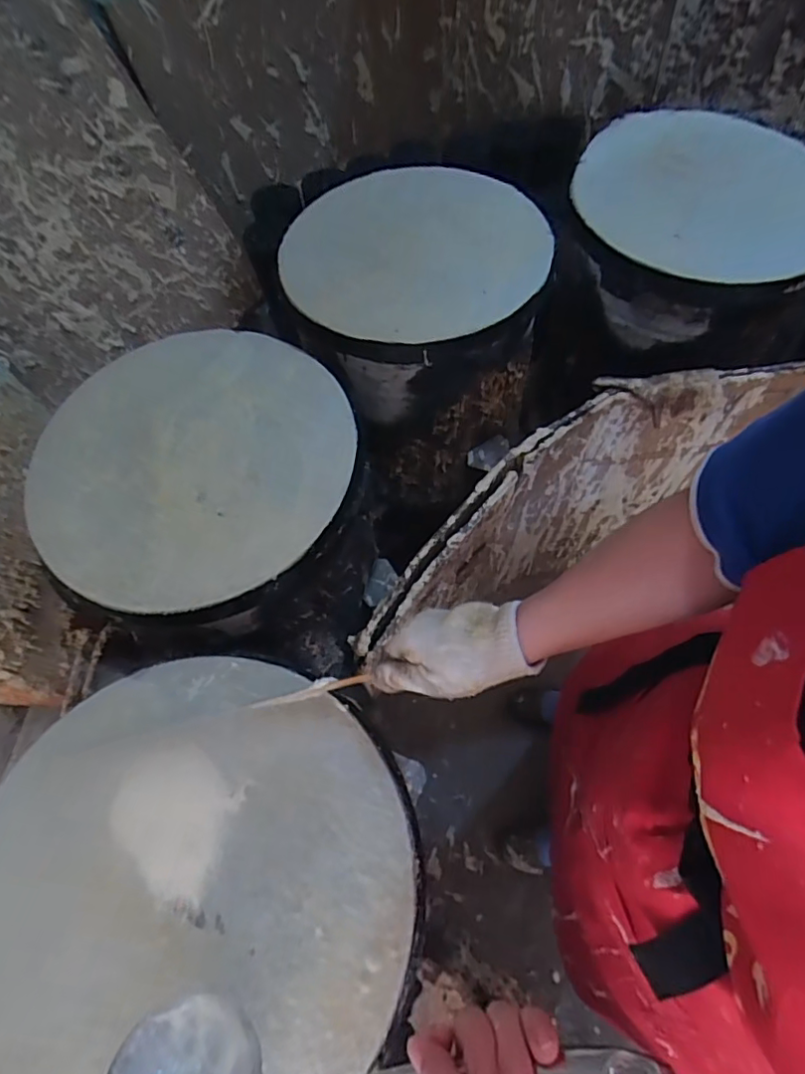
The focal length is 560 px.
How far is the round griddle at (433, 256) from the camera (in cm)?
81.4
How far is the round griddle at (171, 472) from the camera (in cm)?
65.6
